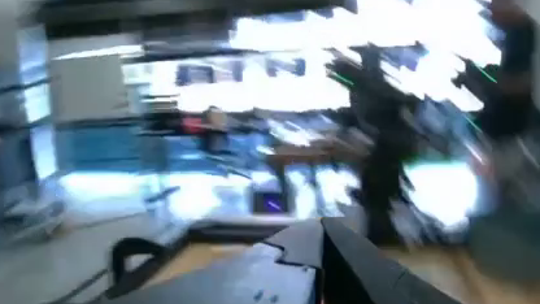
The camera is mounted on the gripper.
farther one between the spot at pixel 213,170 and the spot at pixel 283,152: the spot at pixel 213,170
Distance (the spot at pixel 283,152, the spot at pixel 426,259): 159 centimetres
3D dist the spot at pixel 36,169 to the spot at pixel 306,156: 315 centimetres
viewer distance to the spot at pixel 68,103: 432 centimetres
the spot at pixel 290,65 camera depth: 367 centimetres
